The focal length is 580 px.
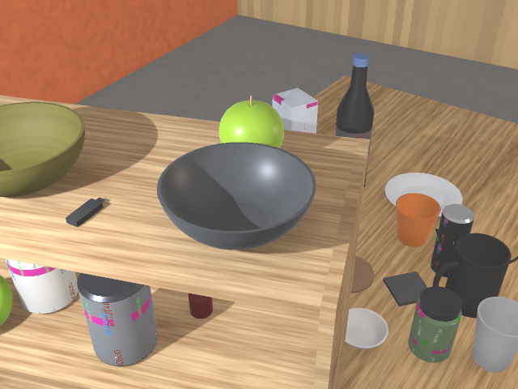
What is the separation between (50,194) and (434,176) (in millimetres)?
927

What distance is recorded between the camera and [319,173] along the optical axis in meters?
0.62

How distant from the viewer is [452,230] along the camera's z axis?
0.99m

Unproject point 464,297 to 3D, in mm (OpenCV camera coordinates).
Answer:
(340, 170, 958)

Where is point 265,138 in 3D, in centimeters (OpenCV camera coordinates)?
(0.6, -5.8, 60.0)

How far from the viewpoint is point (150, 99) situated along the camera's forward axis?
12.124ft

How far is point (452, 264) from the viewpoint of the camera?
93.8 cm

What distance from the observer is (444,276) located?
1047 mm

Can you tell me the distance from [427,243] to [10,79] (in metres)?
2.76

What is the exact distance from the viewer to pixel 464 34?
13.456 ft

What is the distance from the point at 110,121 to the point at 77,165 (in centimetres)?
10.1

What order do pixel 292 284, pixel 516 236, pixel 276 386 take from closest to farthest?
pixel 292 284 → pixel 276 386 → pixel 516 236

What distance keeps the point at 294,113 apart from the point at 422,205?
1.047 ft

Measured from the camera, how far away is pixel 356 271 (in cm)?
106.1

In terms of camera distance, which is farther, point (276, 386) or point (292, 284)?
point (276, 386)

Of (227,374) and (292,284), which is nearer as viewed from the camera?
(292,284)

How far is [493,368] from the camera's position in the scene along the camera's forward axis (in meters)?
0.88

